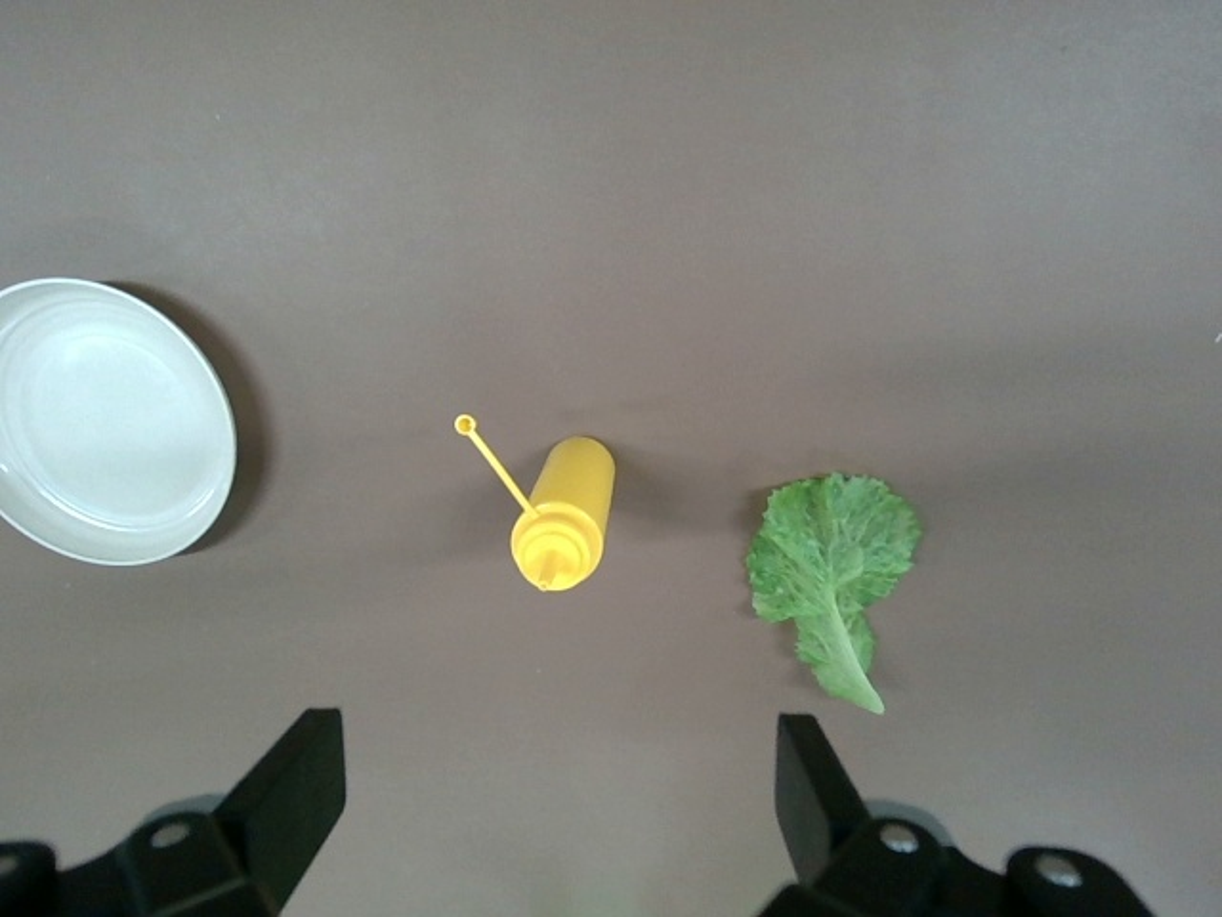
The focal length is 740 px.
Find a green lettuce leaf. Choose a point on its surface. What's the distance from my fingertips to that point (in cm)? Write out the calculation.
Where the fingertips would meet: at (567, 730), depth ≈ 16.4 cm
Green lettuce leaf: at (833, 545), depth ≈ 49.3 cm
Ahead = object depth - fingertip depth = 49.3 - 16.4 = 32.9 cm
Right of the fingertips ≈ 15.6 cm
Down from the fingertips ≈ -0.4 cm
Straight-line distance = √(ahead² + right² + down²) = √(32.9² + 15.6² + (-0.4)²) = 36.4 cm
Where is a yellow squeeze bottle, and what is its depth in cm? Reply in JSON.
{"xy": [558, 535], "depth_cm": 36.3}
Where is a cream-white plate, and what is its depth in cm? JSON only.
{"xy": [117, 419], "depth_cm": 51.1}
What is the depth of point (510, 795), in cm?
58.9
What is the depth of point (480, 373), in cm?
49.4
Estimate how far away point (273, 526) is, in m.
0.533
